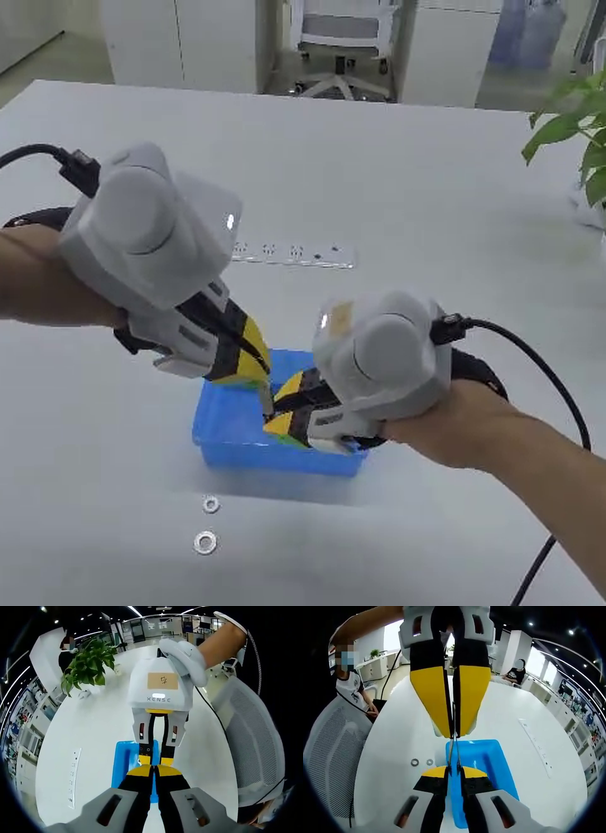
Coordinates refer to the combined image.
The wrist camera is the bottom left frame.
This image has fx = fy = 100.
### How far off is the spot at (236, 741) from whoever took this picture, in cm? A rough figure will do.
26

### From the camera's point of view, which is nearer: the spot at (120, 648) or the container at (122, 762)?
container at (122, 762)

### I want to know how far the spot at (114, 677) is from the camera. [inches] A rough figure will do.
27

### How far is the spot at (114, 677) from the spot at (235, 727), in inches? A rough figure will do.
32

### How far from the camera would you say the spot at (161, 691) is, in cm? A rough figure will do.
8

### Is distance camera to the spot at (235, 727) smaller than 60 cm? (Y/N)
Y

